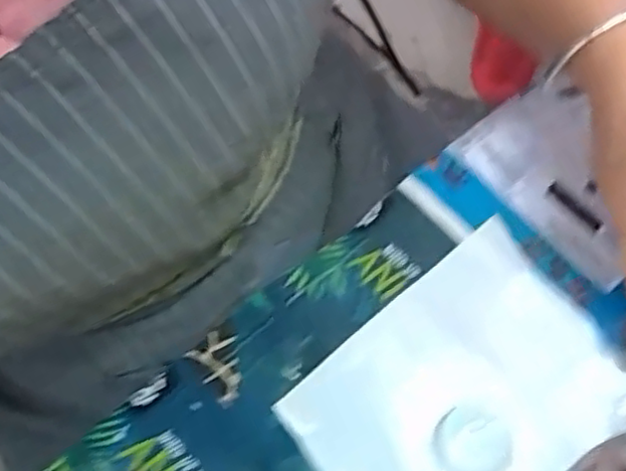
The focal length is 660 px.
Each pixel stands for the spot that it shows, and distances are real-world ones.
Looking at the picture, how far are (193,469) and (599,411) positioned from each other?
18.6cm

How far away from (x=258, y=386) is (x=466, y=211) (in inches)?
5.48

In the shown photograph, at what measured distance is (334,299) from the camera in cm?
32.8

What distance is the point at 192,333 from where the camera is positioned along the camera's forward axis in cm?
38.1

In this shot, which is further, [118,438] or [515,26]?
[515,26]

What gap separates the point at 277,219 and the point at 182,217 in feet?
0.389

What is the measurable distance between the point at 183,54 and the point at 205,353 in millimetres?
147

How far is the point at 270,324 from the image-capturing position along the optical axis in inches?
12.68

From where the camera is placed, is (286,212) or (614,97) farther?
(286,212)

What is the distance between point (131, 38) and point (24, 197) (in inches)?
2.60

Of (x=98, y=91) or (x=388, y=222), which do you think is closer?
(x=98, y=91)

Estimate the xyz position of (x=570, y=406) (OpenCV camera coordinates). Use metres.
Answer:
(0.117, 0.077, 0.303)

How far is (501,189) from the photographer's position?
35.2 centimetres

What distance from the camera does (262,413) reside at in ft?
1.014

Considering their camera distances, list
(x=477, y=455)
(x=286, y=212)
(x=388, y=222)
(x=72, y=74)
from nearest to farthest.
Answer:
(x=72, y=74) → (x=477, y=455) → (x=388, y=222) → (x=286, y=212)

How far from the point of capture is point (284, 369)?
1.035ft

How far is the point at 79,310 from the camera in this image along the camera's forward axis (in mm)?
279

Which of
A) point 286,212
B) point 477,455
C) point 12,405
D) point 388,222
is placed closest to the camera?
point 477,455

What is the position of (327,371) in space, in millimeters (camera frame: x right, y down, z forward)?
(7, 65, 315)

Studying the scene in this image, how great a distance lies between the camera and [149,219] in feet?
0.859

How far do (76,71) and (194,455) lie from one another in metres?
0.178

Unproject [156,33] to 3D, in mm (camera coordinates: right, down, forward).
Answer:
(-52, -67, 222)

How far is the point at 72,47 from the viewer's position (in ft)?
0.692
